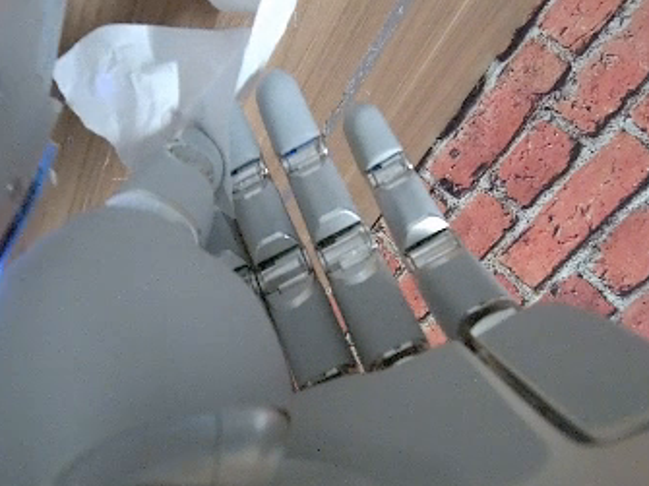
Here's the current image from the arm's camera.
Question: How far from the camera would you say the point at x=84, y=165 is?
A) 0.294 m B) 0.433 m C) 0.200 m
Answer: C

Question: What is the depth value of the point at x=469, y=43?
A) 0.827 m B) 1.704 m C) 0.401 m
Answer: C

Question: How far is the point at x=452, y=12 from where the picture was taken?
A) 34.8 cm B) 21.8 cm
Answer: A

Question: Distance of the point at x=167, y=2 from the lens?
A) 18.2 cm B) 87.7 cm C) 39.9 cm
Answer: A

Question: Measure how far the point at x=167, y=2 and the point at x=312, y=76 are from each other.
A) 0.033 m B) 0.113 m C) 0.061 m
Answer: B

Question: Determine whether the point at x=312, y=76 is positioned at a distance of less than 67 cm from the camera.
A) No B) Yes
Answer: B

